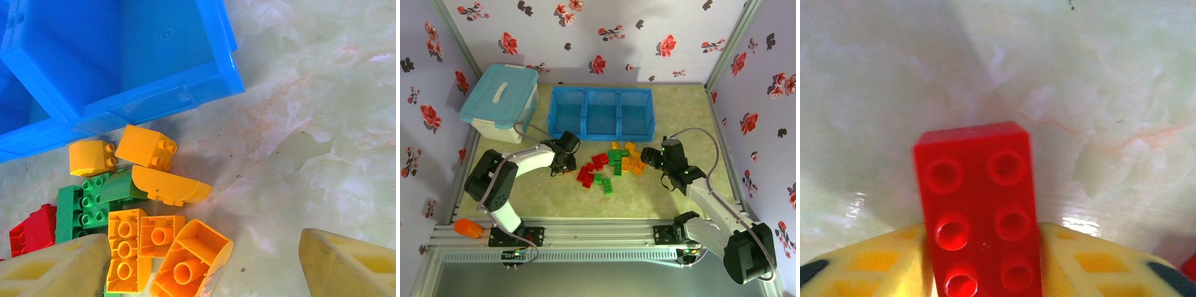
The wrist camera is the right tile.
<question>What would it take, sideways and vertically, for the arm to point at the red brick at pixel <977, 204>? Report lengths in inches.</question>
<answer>0.1 to the left / 0.8 up</answer>
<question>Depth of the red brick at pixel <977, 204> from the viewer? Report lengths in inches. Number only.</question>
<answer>2.9</answer>
